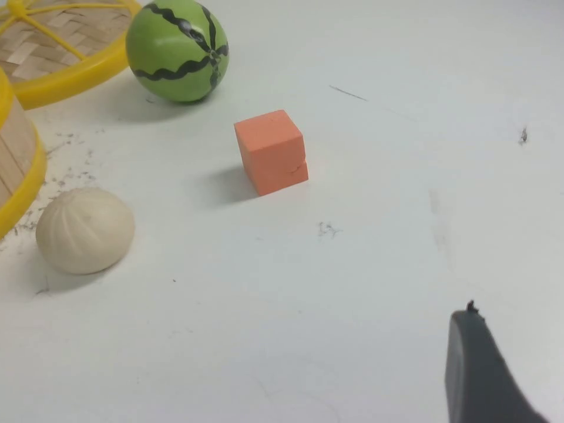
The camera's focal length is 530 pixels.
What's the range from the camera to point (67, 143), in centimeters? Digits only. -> 42.1
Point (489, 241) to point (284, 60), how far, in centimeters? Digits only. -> 26.3
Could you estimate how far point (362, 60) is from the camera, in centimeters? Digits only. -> 45.4
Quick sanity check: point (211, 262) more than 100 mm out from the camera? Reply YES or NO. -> YES
